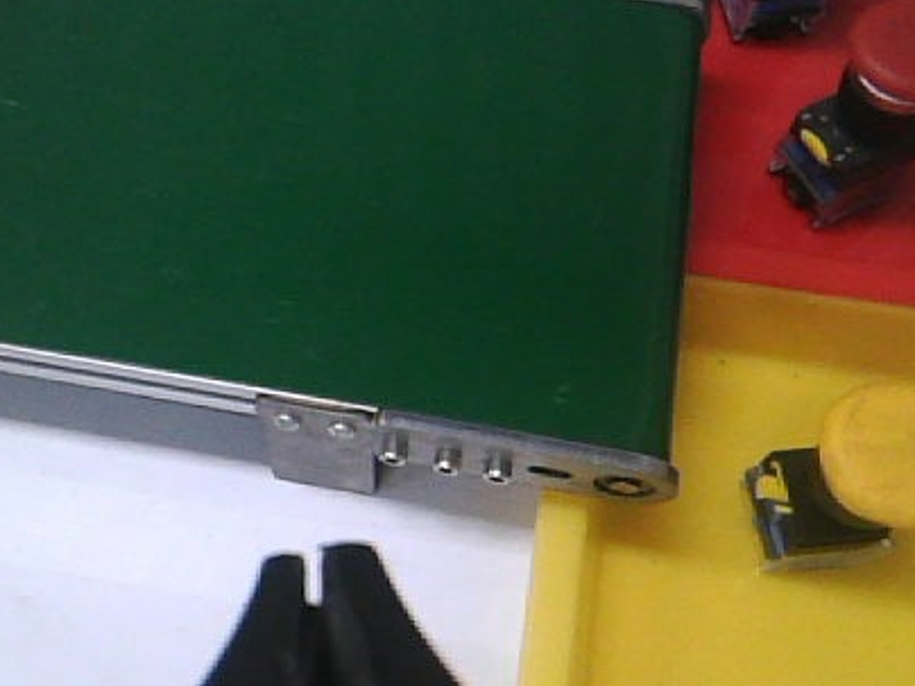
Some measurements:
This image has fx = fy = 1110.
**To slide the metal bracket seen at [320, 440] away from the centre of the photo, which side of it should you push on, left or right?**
Right.

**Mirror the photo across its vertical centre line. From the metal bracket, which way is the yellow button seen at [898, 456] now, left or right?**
Left.

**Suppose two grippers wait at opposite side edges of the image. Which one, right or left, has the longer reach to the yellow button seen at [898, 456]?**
Left.

